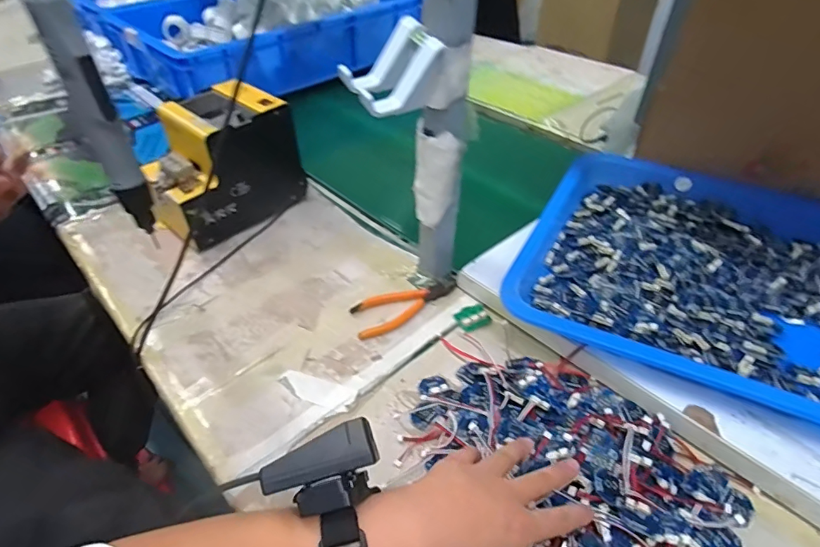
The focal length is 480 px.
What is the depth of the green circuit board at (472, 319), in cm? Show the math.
Edge pixels: (456, 323), (486, 311)
Real span ≈ 3.5 cm
Span in the image = √((486 - 456)² + (323 - 311)²) = 32 px
Distance = focal length × real span / span in the image = 480 × 3.5 / 32 = 52.5 cm
